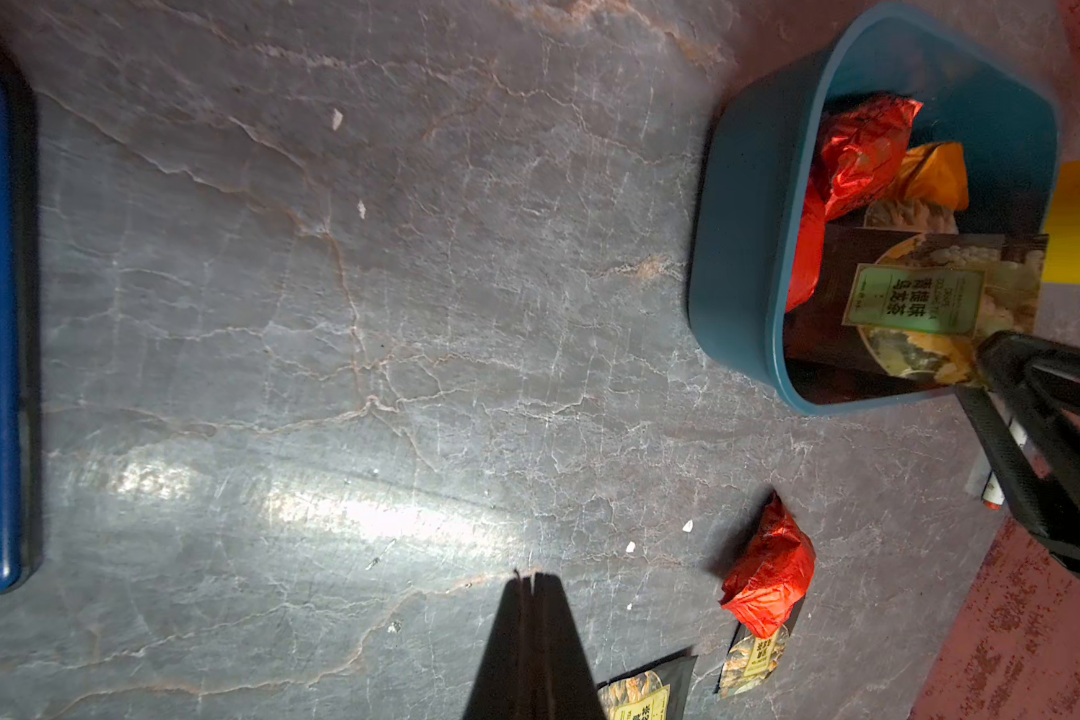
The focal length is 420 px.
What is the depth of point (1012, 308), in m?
0.17
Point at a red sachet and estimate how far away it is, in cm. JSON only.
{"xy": [767, 584], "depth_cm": 28.0}
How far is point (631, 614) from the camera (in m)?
0.28
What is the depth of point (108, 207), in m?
0.13
